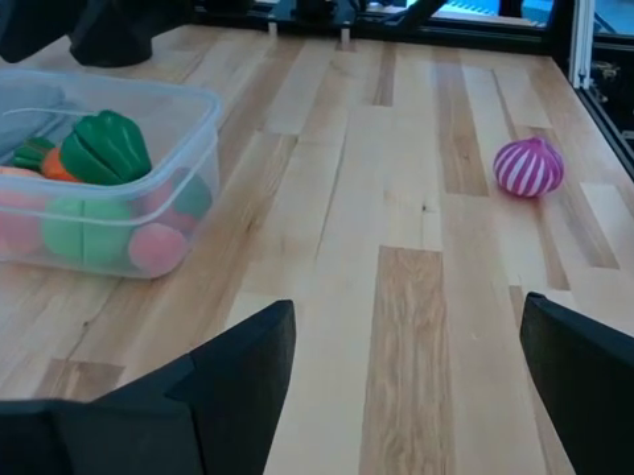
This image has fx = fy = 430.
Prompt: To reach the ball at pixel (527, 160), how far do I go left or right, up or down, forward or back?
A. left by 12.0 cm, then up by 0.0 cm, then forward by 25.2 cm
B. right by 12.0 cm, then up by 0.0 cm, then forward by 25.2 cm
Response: B. right by 12.0 cm, then up by 0.0 cm, then forward by 25.2 cm

